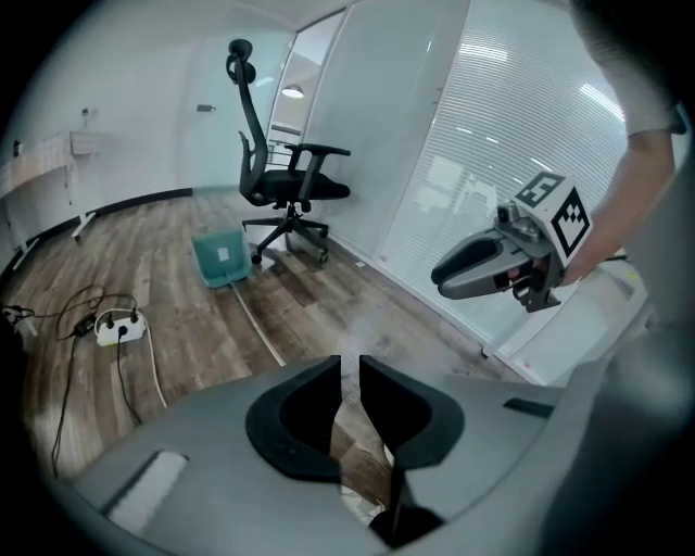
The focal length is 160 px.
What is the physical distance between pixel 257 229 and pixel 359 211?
799mm

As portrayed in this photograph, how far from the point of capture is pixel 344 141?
1.010 m

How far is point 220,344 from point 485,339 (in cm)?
131.5

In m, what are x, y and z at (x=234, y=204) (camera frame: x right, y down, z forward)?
(-1.230, -0.776, 1.465)

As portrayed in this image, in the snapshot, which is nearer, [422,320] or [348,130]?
[422,320]

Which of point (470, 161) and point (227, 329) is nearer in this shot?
point (227, 329)

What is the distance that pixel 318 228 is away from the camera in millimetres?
1374

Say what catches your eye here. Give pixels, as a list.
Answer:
- white power strip (117,327)
- wood-plank floor (186,327)

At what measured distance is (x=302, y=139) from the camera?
4.101ft

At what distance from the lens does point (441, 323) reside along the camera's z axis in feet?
2.844

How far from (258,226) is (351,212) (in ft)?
2.468

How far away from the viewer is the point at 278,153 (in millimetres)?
2080

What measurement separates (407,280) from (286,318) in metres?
0.768

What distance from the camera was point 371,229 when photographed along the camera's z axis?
3.619 feet

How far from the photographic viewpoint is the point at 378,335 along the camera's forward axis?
27.47 inches

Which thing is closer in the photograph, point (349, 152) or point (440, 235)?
point (349, 152)

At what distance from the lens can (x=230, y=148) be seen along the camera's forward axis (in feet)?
4.673

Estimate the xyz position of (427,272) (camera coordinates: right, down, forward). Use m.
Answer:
(0.474, -0.030, 0.937)
